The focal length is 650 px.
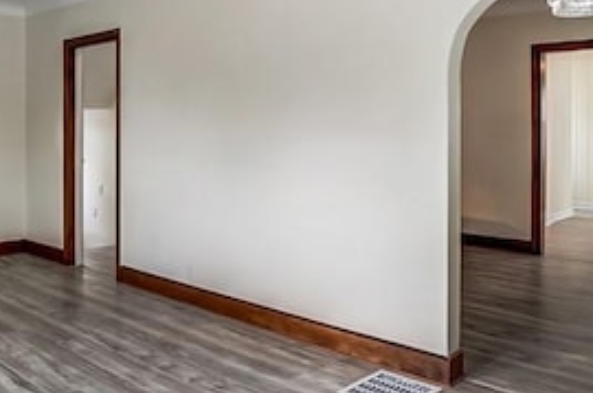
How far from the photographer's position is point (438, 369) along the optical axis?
356cm

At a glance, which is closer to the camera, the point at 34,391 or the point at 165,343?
the point at 34,391

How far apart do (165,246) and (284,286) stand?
1.26 metres

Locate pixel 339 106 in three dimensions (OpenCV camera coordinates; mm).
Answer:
(233, -540, 3845)

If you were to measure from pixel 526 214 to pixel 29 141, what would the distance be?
5307mm

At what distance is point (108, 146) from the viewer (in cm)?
667

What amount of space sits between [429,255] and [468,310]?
161 centimetres

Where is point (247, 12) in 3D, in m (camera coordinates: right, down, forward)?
(-0.35, -1.25, 4.29)

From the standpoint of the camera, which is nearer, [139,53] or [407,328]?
[407,328]

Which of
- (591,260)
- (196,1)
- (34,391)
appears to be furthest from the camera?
(591,260)

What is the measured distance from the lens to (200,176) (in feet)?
15.6

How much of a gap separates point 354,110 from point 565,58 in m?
6.98

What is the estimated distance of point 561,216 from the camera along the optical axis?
10115 mm

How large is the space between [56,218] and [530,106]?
16.6 ft

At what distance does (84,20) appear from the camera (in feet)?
18.5

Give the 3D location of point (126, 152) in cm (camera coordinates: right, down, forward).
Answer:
(-146, -38, 537)

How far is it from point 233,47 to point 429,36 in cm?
149

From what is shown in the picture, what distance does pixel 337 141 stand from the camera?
3.88 m

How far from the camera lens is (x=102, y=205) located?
22.4 ft

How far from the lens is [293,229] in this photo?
4180mm

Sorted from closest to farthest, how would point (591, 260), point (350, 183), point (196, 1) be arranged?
point (350, 183), point (196, 1), point (591, 260)

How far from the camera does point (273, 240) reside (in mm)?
4305

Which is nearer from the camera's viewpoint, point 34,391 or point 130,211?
point 34,391
